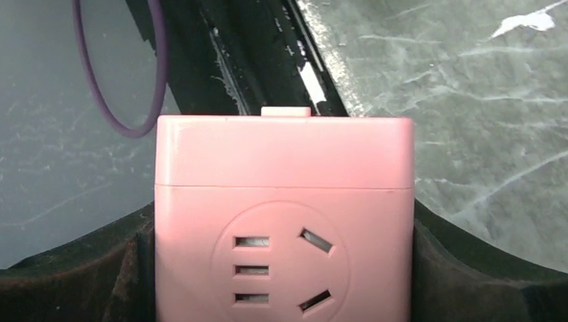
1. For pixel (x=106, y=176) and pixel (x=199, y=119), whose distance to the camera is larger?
Pixel (x=106, y=176)
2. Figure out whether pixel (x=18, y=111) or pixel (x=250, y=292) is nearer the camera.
Pixel (x=250, y=292)
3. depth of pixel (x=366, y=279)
9.2 cm
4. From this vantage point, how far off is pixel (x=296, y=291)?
9.2 cm
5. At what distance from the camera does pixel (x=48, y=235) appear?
44.5 cm
